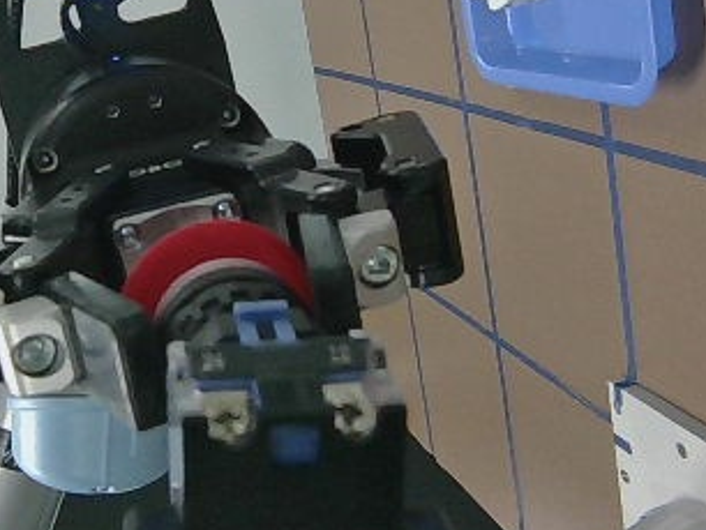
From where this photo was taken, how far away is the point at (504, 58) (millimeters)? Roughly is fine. 888mm
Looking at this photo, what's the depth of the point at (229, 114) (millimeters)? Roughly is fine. 297mm
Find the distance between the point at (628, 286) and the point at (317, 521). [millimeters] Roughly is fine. 710mm
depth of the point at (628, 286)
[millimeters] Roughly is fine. 832mm
